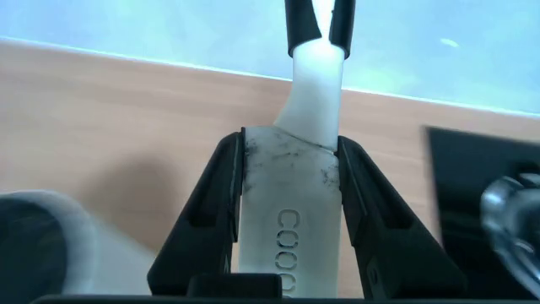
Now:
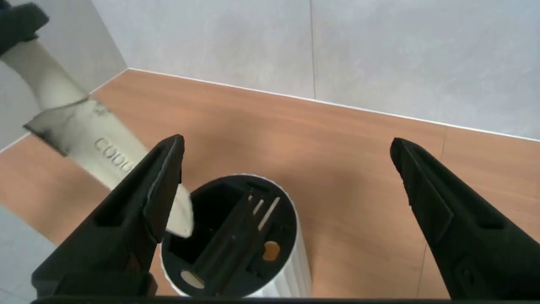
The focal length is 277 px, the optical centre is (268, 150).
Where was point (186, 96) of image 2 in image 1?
[13, 72]
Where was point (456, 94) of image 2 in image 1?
hidden
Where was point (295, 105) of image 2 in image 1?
[162, 78]
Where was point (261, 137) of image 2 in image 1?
[120, 121]
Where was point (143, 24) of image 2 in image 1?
out of view
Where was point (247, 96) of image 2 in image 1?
[101, 69]
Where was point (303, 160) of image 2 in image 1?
[170, 146]
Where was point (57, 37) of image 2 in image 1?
out of view
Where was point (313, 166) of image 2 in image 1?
[182, 152]
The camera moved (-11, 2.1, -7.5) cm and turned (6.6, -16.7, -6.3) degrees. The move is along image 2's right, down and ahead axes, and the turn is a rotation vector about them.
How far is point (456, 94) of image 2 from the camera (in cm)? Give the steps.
Match in image 1: hidden, so can't triangulate
Depth by eye ≈ 56.4 cm
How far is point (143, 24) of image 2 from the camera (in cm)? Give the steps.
Match in image 1: out of view, so can't triangulate
Depth by eye ≈ 88.3 cm
